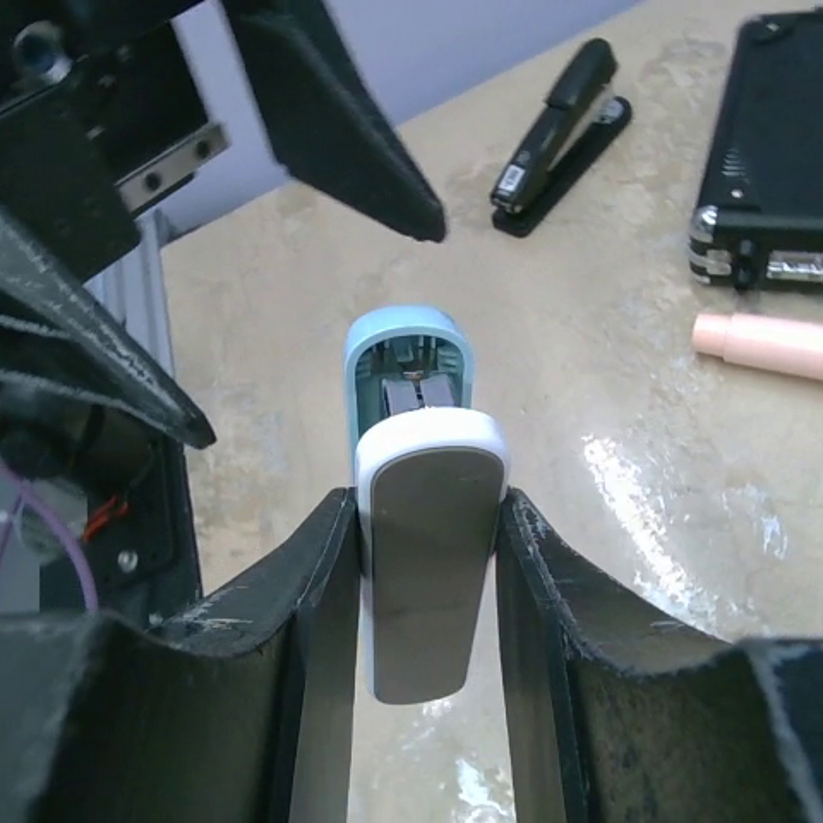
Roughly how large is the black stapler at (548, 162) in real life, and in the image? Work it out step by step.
Actual span: about 15.2 cm
Edge pixels: (501, 229), (617, 67)
Span in the image = sqrt((617 - 501)^2 + (229 - 67)^2) = 199 px
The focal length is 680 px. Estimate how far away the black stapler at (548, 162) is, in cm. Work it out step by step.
Depth = focal length * actual span / span in the image = 680 * 15.2 / 199 = 51.9 cm
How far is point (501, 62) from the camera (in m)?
0.649
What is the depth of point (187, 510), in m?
0.497
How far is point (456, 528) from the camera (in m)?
0.114
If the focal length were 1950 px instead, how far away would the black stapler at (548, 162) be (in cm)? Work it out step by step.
Depth = focal length * actual span / span in the image = 1950 * 15.2 / 199 = 148.9 cm
